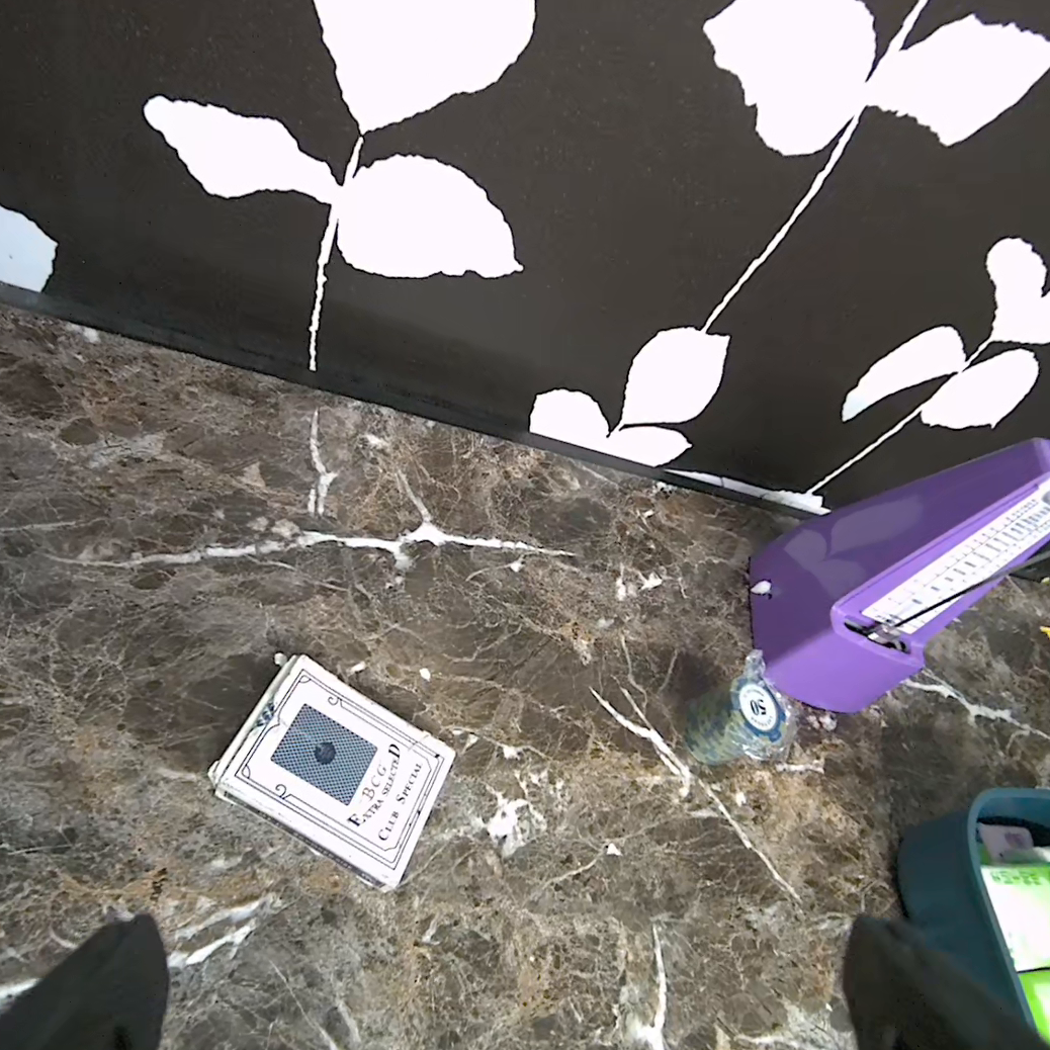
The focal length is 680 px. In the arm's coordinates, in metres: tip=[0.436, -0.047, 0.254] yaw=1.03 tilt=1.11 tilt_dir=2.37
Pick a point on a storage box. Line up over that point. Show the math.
Storage box: at (941, 872)
Where the gripper would land: (275, 1022)
Offset right in the image ≈ 0.366 m
Offset up in the image ≈ 0.074 m
Image right, in the arm's axes = (cos(yaw), sin(yaw)) = (cos(1.03), sin(1.03)) = (0.515, 0.857)
Image up, in the arm's axes = (-sin(yaw), cos(yaw)) = (-0.857, 0.515)
Move = offset right × image right + offset up × image up = 0.366 × (0.515, 0.857) + 0.074 × (-0.857, 0.515) = (0.125, 0.352) m
Goal = tip + move = (0.436, -0.047) + (0.125, 0.352) = (0.561, 0.305) m
Distance to move = √(0.125² + 0.352²) = 0.374 m
Lined up before moving (within 0.02 m)? 0.374 ≥ 0.02, so no
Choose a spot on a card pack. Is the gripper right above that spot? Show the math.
Card pack: at (331, 766)
Where the gripper would land: (275, 1022)
Offset right in the image ≈ 0.004 m
Offset up in the image ≈ 0.092 m
Image right, in the arm's axes = (cos(yaw), sin(yaw)) = (cos(1.03), sin(1.03)) = (0.515, 0.857)
Image up, in the arm's axes = (-sin(yaw), cos(yaw)) = (-0.857, 0.515)
Move = offset right × image right + offset up × image up = 0.004 × (0.515, 0.857) + 0.092 × (-0.857, 0.515) = (-0.077, 0.051) m
Goal = tip + move = (0.436, -0.047) + (-0.077, 0.051) = (0.359, 0.004) m
Distance to move = √((-0.077)² + 0.051²) = 0.092 m
Lined up (within 0.02 m)? 0.092 ≥ 0.02, so no
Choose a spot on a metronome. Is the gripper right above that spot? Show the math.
Metronome: at (921, 589)
Where the gripper would land: (275, 1022)
Offset right in the image ≈ 0.327 m
Offset up in the image ≈ 0.211 m
Image right, in the arm's axes = (cos(yaw), sin(yaw)) = (cos(1.03), sin(1.03)) = (0.515, 0.857)
Image up, in the arm's axes = (-sin(yaw), cos(yaw)) = (-0.857, 0.515)
Move = offset right × image right + offset up × image up = 0.327 × (0.515, 0.857) + 0.211 × (-0.857, 0.515) = (-0.012, 0.389) m
Goal = tip + move = (0.436, -0.047) + (-0.012, 0.389) = (0.424, 0.342) m
Distance to move = √((-0.012)² + 0.389²) = 0.389 m
Lined up (within 0.02 m)? 0.389 ≥ 0.02, so no
